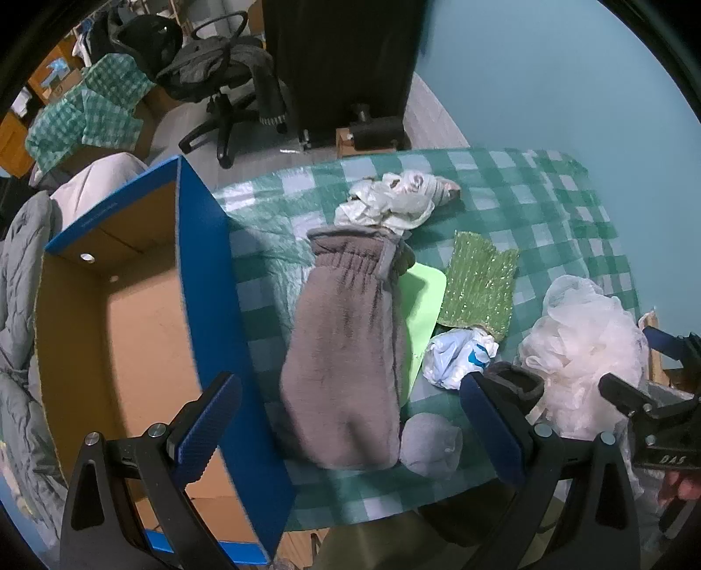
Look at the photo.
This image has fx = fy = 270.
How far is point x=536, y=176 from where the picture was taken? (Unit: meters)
0.296
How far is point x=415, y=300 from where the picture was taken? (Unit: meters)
0.252
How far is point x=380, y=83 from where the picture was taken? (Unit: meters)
0.798
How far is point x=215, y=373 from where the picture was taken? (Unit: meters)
0.152
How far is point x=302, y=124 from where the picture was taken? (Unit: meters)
0.963
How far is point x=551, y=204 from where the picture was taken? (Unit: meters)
0.285
